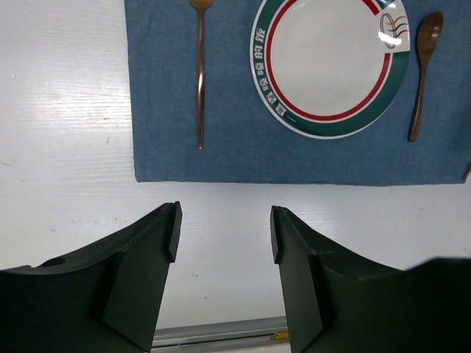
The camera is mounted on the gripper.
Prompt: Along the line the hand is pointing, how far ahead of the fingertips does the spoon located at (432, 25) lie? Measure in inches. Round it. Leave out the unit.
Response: 12

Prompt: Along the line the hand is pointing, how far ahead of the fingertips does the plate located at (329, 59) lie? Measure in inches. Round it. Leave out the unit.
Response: 10

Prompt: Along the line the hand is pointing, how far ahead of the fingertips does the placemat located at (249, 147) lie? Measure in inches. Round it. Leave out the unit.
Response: 7

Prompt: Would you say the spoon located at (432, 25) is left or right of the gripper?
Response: right

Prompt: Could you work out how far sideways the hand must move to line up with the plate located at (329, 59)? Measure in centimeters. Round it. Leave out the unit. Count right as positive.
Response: 12

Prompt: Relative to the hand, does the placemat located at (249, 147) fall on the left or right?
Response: right

